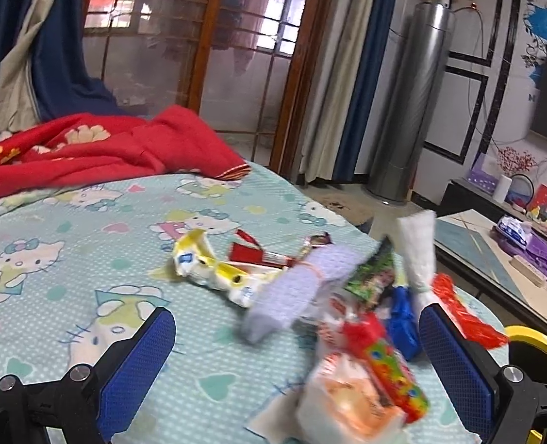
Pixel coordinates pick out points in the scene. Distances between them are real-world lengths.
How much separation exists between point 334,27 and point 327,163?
1039mm

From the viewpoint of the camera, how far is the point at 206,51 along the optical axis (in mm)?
1572

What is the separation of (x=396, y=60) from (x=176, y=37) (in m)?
1.79

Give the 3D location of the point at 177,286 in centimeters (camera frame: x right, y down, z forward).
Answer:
(-9.5, 6.3, 27.9)

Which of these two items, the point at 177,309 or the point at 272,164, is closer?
the point at 177,309

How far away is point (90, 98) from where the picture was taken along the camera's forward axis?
3.745 ft

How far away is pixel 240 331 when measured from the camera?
0.811ft

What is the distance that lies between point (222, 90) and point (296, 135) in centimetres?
67.9

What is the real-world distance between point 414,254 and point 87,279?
0.31m

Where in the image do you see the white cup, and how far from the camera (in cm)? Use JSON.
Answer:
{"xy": [350, 412], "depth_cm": 13.8}

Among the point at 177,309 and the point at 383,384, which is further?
the point at 177,309

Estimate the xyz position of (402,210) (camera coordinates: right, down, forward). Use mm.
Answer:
(1061, -98, 2307)

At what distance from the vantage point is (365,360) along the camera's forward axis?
0.600 feet

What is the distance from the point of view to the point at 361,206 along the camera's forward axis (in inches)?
60.22

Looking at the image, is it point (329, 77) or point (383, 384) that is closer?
point (383, 384)

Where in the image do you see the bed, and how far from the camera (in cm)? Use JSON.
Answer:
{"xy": [51, 290], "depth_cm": 22.8}

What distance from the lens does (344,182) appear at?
250.4 cm

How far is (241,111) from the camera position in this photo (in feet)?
6.54

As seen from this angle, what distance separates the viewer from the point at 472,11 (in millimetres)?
1662
